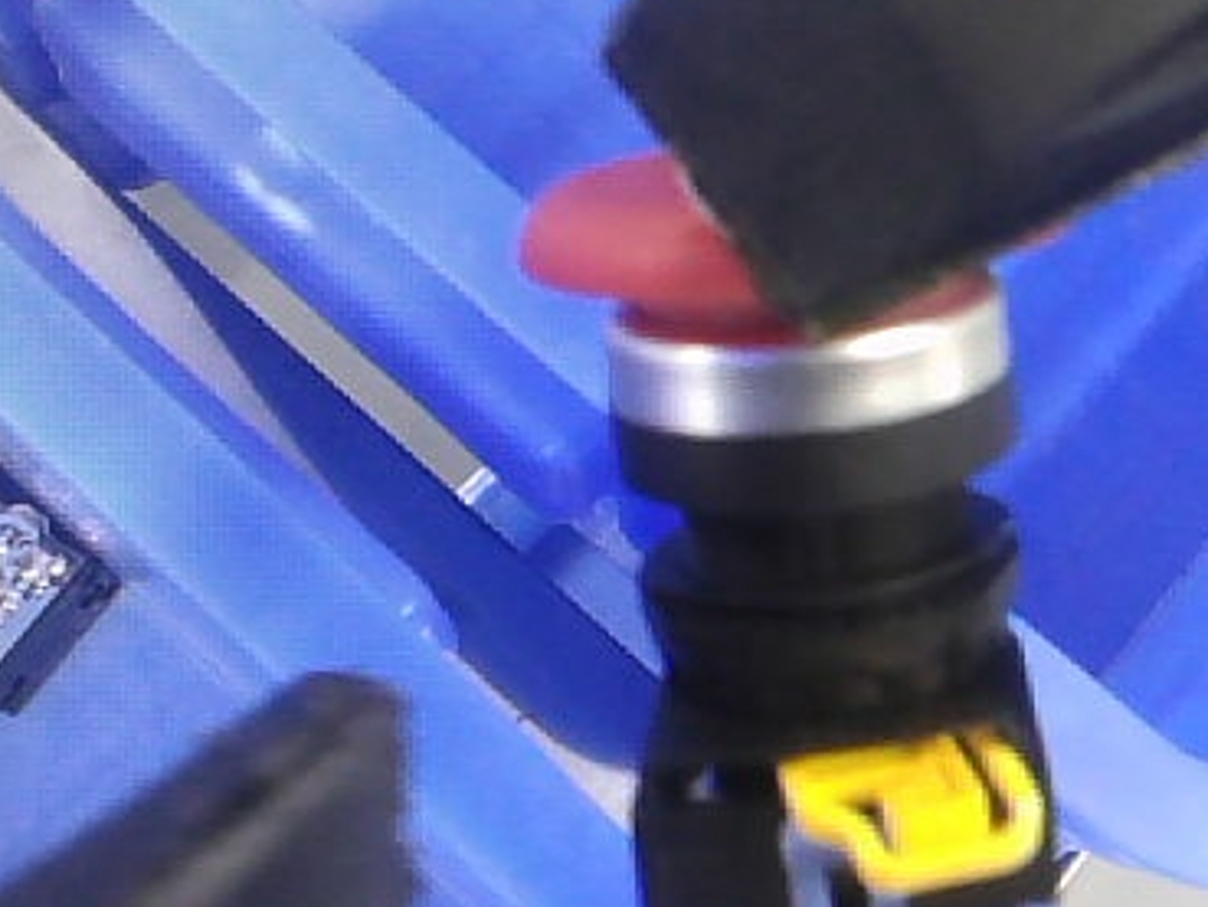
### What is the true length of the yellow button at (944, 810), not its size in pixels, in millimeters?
around 16 millimeters

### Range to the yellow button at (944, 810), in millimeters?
around 108 millimeters

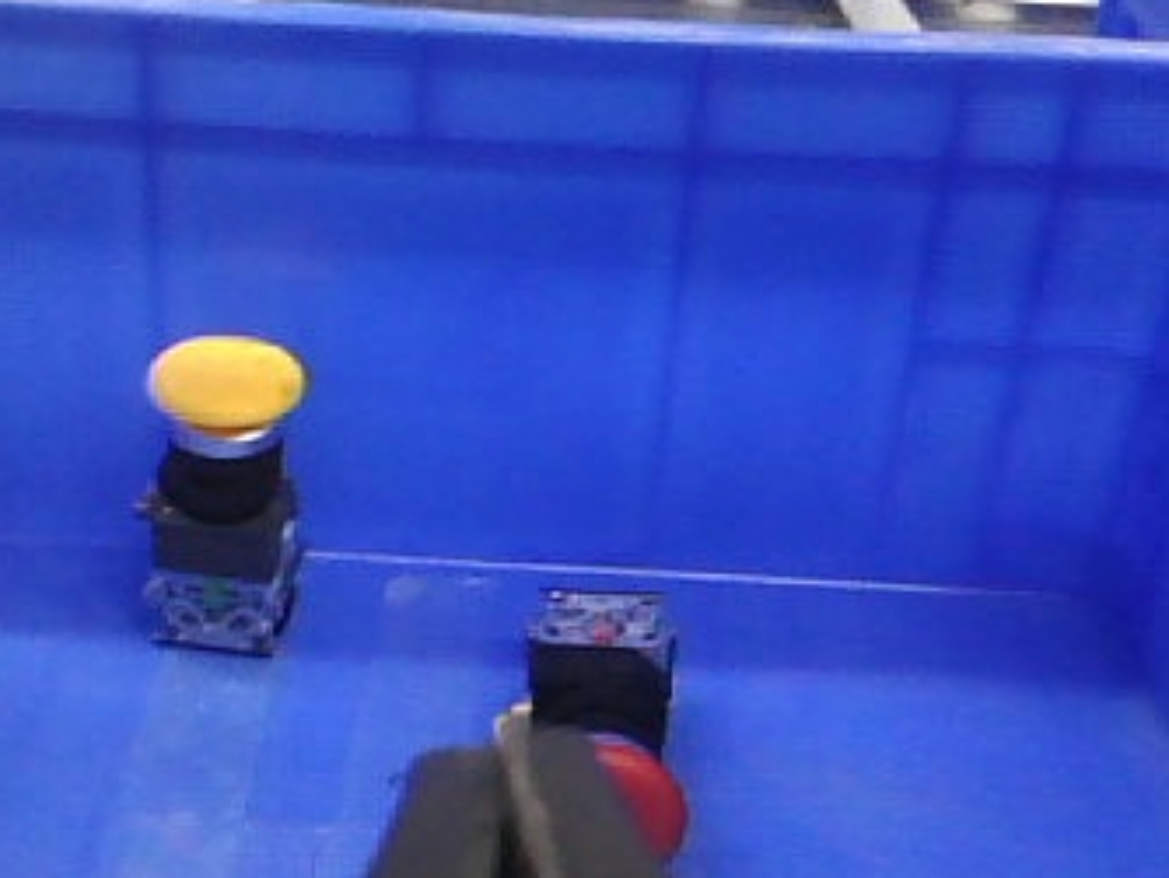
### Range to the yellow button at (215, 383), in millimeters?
around 427 millimeters

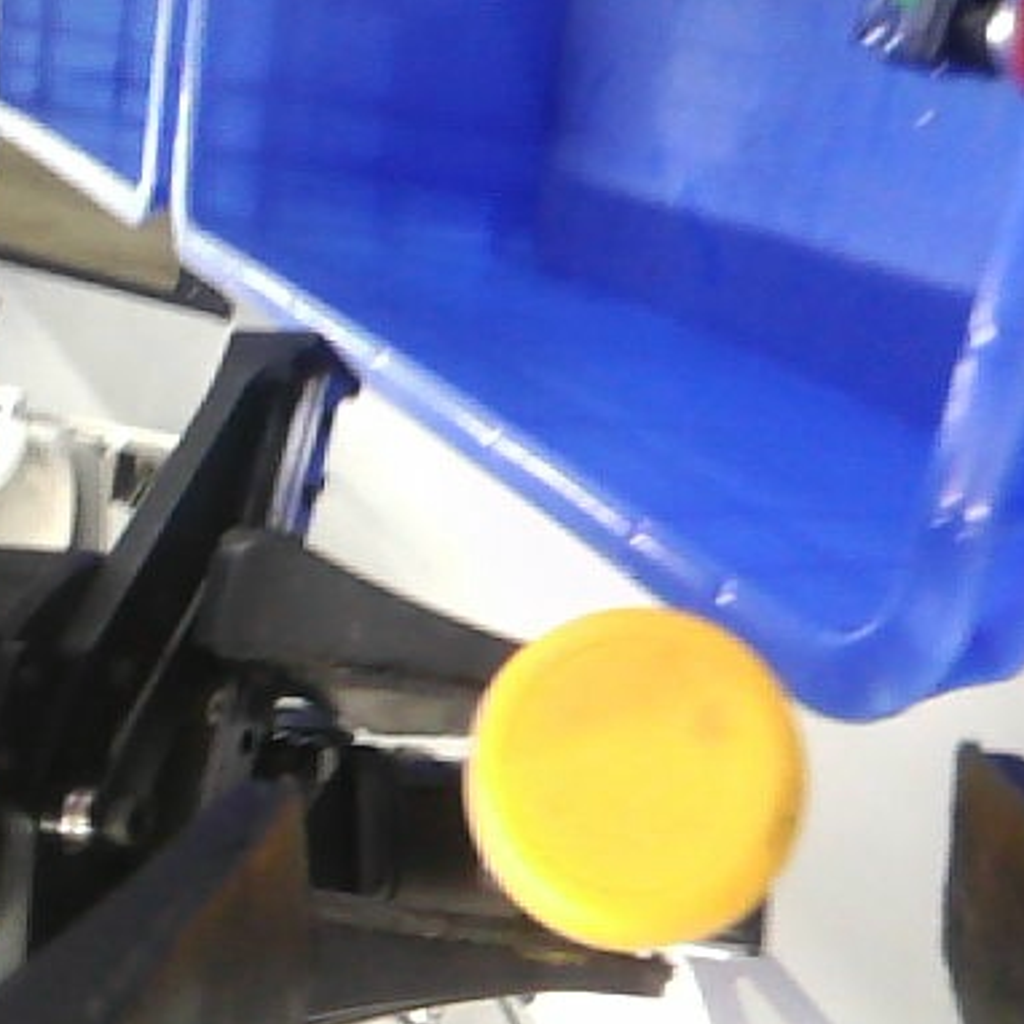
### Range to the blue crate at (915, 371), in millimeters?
around 417 millimeters

